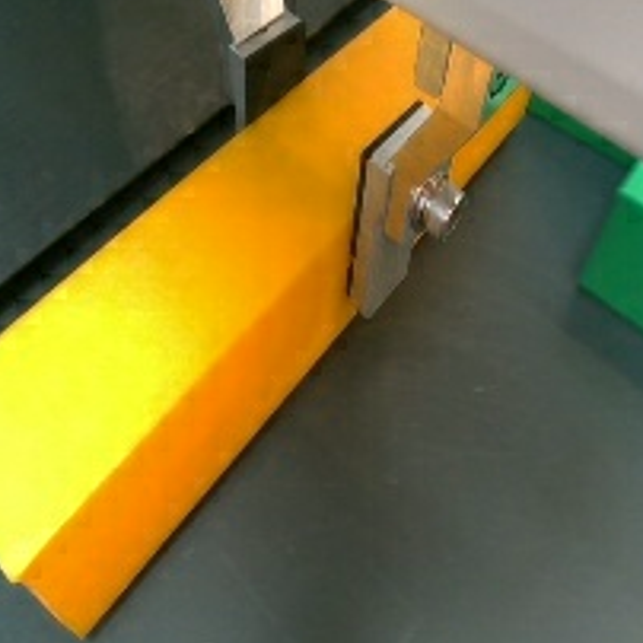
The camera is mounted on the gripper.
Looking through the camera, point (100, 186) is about 17 cm away.
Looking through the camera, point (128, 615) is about 12 cm away.
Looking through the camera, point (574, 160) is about 20 cm away.
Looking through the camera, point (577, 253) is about 17 cm away.
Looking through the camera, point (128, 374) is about 10 cm away.
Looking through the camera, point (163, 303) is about 10 cm away.
